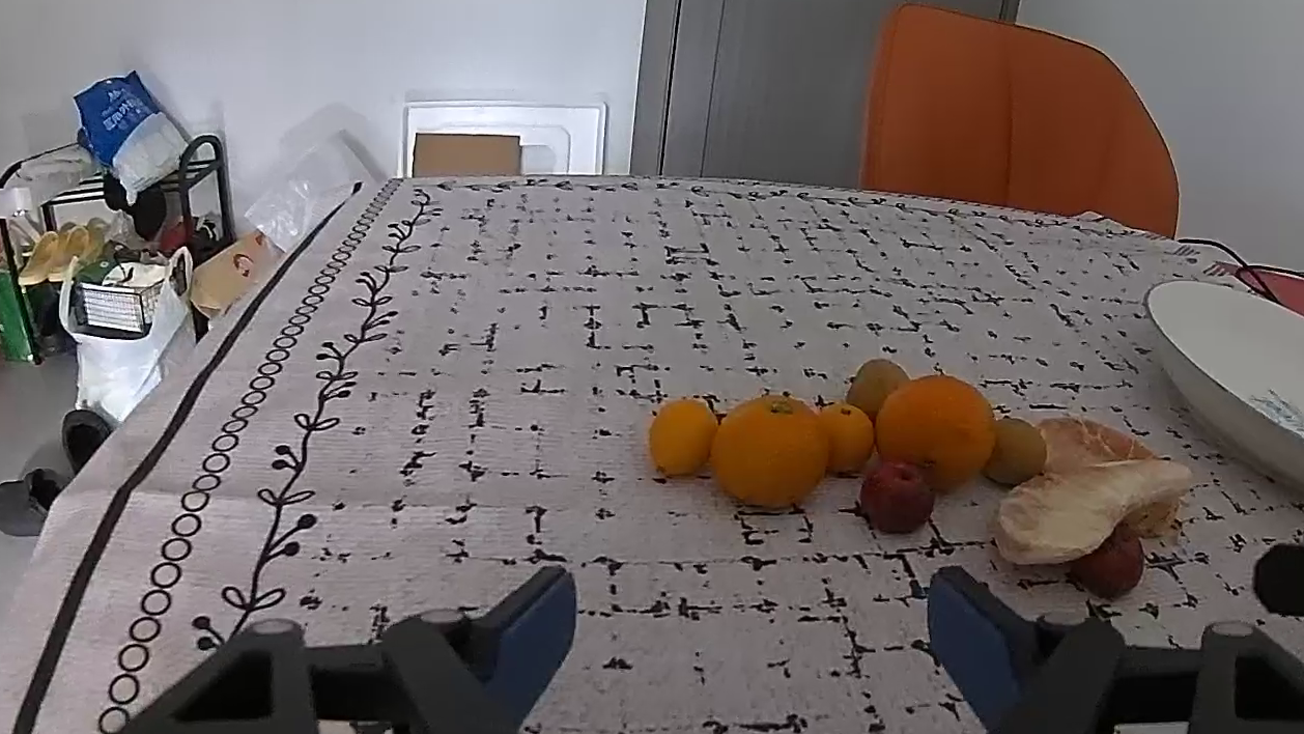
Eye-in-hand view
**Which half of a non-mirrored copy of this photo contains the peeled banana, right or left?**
Right

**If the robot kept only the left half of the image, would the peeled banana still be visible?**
No

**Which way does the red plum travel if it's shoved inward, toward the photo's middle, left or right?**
Left

